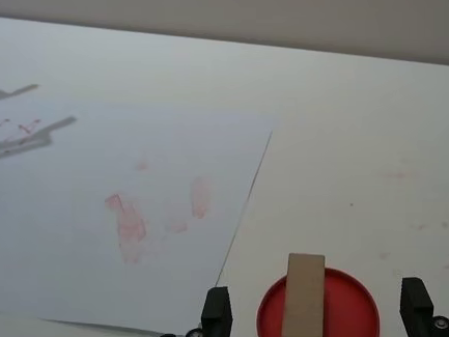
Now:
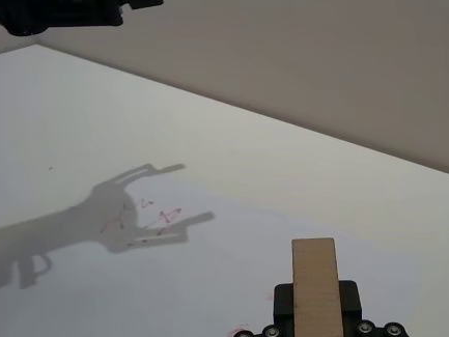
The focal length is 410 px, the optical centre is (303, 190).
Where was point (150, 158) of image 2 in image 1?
[0, 84]
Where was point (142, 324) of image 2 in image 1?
[17, 213]
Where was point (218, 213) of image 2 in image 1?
[78, 116]
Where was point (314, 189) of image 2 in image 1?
[172, 81]
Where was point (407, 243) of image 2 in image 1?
[260, 106]
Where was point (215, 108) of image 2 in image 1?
[62, 31]
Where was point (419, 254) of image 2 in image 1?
[271, 112]
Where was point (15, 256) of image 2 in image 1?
out of view
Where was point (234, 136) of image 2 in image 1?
[87, 51]
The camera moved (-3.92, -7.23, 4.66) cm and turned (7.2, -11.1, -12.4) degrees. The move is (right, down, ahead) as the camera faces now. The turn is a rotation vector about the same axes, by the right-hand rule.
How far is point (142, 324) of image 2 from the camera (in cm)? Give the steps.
In image 1: (17, 213)
Lens distortion: small
With the camera's turn undone = (17, 213) rotated by (-7.2, 11.1, 12.4) degrees = (117, 212)
Parallax in y = 212 - 324 = -112 px
Pixels from centre = 212 - 190 = 22 px
Depth = (focal length * move down - pixels from centre * move ahead) / parallax = (410 * (-7.23) - 22 * 4.66) / (-112) = (-2964.3 - 102.52) / (-112) = -3066.82 / (-112) = 27.4 cm
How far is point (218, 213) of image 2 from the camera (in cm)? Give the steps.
In image 1: (78, 116)
Lens distortion: small
With the camera's turn undone = (78, 116) rotated by (-7.2, 11.1, 12.4) degrees = (189, 138)
Parallax in y = 138 - 213 = -75 px
Pixels from centre = 138 - 190 = -52 px
Depth = (focal length * move down - pixels from centre * move ahead) / parallax = (410 * (-7.23) - (-52) * 4.66) / (-75) = (-2964.3 - (-242.32)) / (-75) = -2721.98 / (-75) = 36.3 cm
